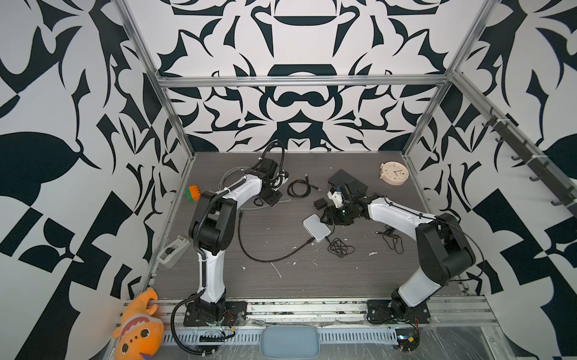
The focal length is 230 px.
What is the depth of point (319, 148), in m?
1.275
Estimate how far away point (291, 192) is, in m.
1.074
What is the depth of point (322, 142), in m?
1.248
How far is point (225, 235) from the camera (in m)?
0.548
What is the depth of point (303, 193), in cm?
106.6
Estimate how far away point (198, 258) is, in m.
0.577
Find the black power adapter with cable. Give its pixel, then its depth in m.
(336, 246), 0.902 m
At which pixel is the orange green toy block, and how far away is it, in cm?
(193, 194), 104.0 cm
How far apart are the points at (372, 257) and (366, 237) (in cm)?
8.0
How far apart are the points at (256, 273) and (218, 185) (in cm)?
45.3
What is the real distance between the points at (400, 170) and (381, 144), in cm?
20.6
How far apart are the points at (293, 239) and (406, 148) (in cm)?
82.2
